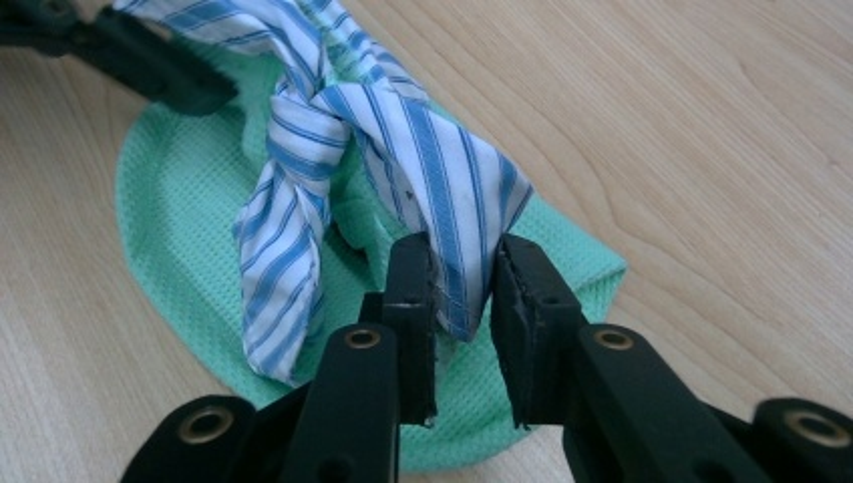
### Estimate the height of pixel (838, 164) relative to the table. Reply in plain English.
Relative to the table, the height of pixel (838, 164) is 0.000 m.

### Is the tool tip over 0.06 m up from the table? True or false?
False

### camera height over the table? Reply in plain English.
The camera is 0.147 m above the table.

